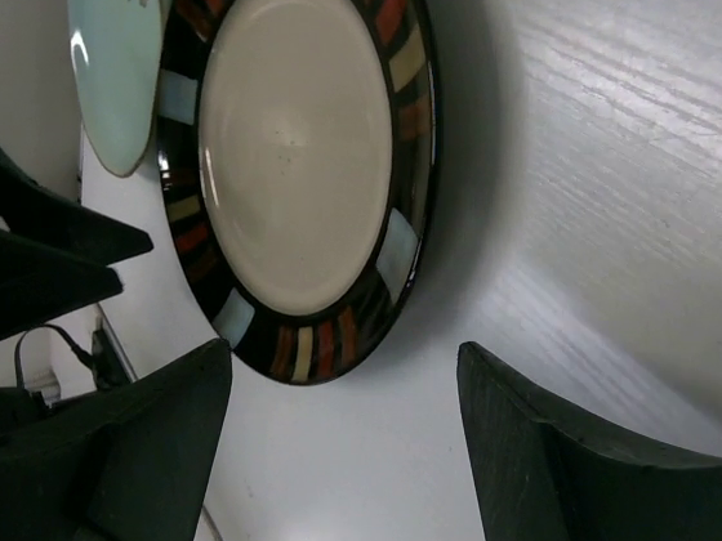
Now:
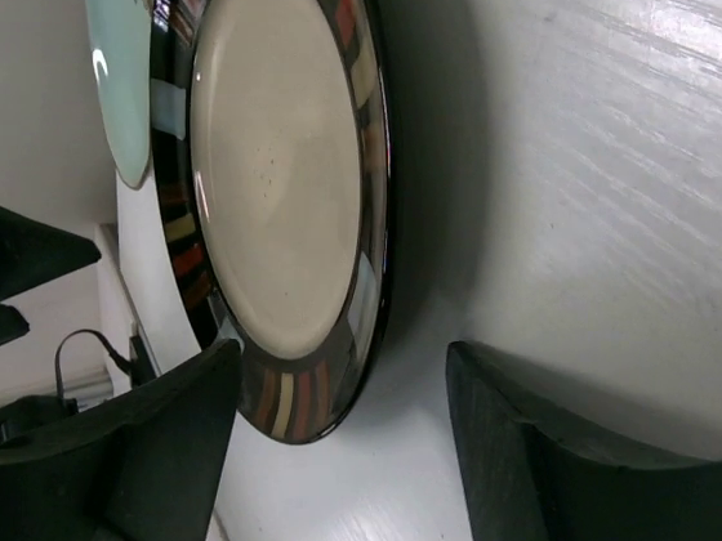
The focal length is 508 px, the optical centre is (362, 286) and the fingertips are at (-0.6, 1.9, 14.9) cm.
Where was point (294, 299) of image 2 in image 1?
[310, 263]
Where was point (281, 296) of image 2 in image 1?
[295, 263]
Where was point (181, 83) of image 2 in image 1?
[193, 74]
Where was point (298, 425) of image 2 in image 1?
[321, 366]
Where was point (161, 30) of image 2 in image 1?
[177, 24]
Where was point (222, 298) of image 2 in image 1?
[229, 269]
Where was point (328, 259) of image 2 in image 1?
[350, 220]
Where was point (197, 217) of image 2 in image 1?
[202, 196]
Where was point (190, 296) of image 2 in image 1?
[195, 271]
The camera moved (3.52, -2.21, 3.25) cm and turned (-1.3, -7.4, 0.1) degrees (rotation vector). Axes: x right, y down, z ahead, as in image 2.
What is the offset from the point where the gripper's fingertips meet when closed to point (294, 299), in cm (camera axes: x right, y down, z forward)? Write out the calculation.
Same point in image 1: (310, 263)
Lens distortion: small
Corrected for the turn = (310, 263) rotated by (1.3, 7.4, -0.1) degrees = (376, 252)
Shift in x = 376 - 294 = 82 px
Pixels from centre = 376 - 362 = 14 px
Depth = (focal length · move right - pixels from centre · move ahead) / shift = (508 · 3.52 - 14 · 3.25) / 82 = (1788.16 - 45.5) / 82 = 1742.66 / 82 = 21.3 cm
Right of the camera = (x - centre x) · depth / focal length = (294 - 362) · 21.3 / 508 = -2.9 cm
Down from the camera = (y - centre y) · depth / focal length = (299 - 286) · 21.3 / 508 = 0.5 cm
From the fingertips = (right, down, depth) - fingertips = (-2.9, 0.5, 21.3) - (-0.6, 1.9, 14.9) = (-2.3, -1.4, 6.4) cm
Would closing now pinch that exact spot? no
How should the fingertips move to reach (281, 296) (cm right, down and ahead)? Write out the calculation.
Same point in image 1: (295, 263)
Lens distortion: small
Corrected for the turn = (295, 263) rotated by (1.3, 7.4, -0.1) degrees = (361, 252)
Shift in x = 361 - 281 = 80 px
Pixels from centre = 361 - 362 = -1 px
Depth = (focal length · move right - pixels from centre · move ahead) / shift = (508 · 3.52 - (-1) · 3.25) / 80 = (1788.16 - (-3.25)) / 80 = 1791.41 / 80 = 22.4 cm
Right of the camera = (x - centre x) · depth / focal length = (281 - 362) · 22.4 / 508 = -3.6 cm
Down from the camera = (y - centre y) · depth / focal length = (296 - 286) · 22.4 / 508 = 0.4 cm
From the fingertips = (right, down, depth) - fingertips = (-3.6, 0.4, 22.4) - (-0.6, 1.9, 14.9) = (-3.0, -1.5, 7.5) cm
Would closing now pinch that exact spot? no
